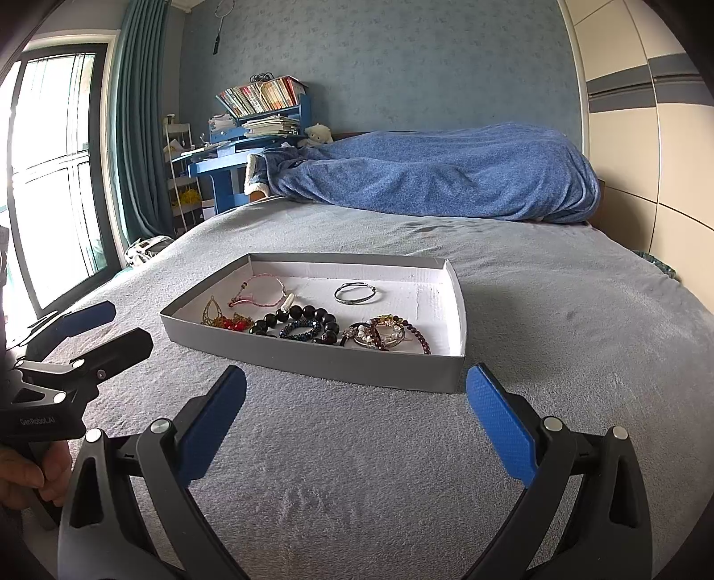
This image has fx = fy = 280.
**Depth to pixel <199, 303>, please.**
11.8 inches

**Estimate the camera's range to pixel <143, 273>.**
16.9 inches

**Does pixel <250, 156> lie beyond 70 inches of the camera? Reply YES or NO.**
NO

